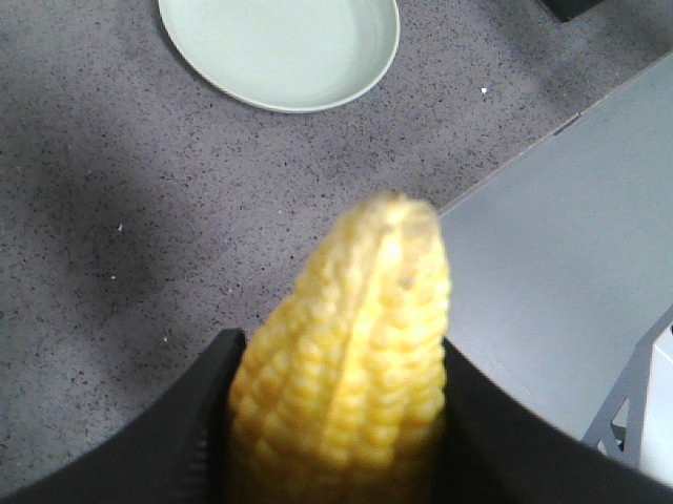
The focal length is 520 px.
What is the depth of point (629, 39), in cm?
55.0
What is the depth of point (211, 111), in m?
0.41
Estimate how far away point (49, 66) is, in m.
0.40
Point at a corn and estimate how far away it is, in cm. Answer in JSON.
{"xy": [338, 398], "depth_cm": 8.5}
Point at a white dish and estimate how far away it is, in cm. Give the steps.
Position in the image: (279, 55)
Opposite edges: (183, 56), (393, 56)
Size in the image = 393 - 183 = 210 px
Actual size ≈ 17.0 cm
Depth = focal length * actual size / size in the image = 520 * 17.0 / 210 = 42.1 cm
